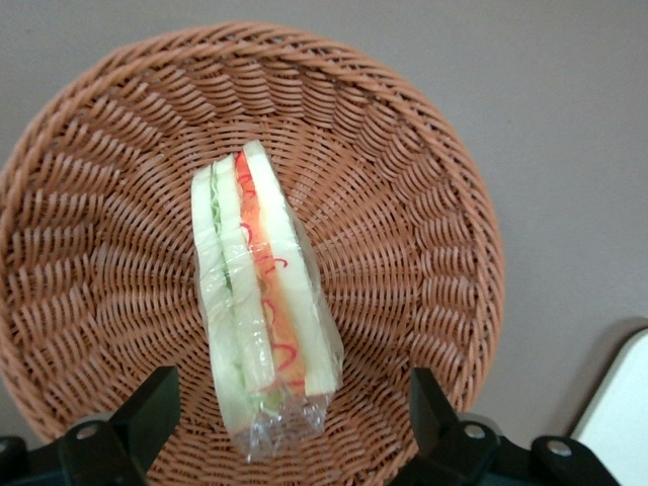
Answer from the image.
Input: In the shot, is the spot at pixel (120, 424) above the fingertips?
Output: no
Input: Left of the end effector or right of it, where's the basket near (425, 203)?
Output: right
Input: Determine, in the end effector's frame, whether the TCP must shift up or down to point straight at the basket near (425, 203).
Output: up
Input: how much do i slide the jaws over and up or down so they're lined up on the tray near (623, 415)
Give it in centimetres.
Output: right by 23.7; down by 9.5
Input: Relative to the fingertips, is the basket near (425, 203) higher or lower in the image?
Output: higher
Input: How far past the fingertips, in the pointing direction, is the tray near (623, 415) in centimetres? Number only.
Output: 11.7
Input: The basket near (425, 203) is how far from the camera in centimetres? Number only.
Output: 24.2
